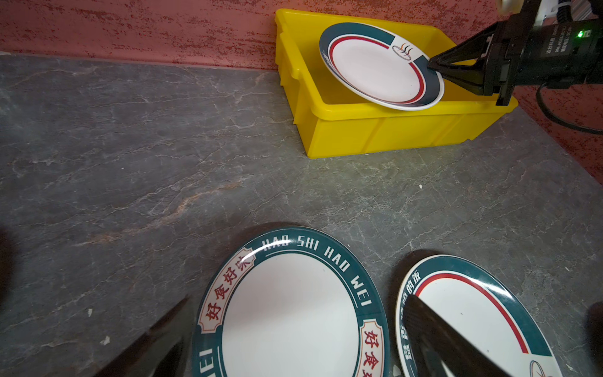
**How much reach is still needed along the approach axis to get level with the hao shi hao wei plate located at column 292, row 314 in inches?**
That'd be 2.9 inches.

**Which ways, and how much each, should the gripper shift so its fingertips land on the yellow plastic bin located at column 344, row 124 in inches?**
Move 2.3 inches right, 1.2 inches up and 8.8 inches forward.

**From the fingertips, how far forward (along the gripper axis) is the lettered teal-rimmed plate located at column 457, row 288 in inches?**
Approx. 4.5 inches.

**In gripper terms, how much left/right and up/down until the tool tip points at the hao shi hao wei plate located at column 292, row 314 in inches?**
That's 0.3 inches left and 4.6 inches down.

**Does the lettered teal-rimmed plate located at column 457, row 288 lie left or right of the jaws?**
Right, judging by the image.

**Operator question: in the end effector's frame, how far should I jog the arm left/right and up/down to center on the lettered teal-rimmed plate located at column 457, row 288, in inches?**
To line the gripper up with the lettered teal-rimmed plate located at column 457, row 288 in its own frame, it should move 7.6 inches right and 5.2 inches down.

